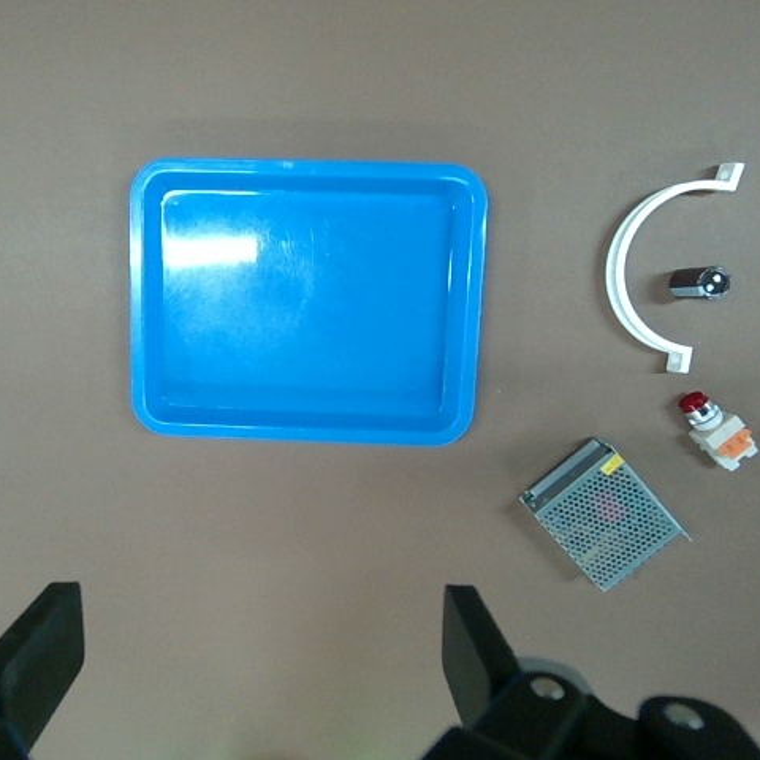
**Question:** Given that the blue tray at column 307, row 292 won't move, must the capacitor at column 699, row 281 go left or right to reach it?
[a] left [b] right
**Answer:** [a] left

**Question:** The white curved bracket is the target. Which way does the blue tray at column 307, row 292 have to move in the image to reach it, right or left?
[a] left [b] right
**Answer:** [b] right

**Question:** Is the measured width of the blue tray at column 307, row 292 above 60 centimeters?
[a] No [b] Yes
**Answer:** [a] No

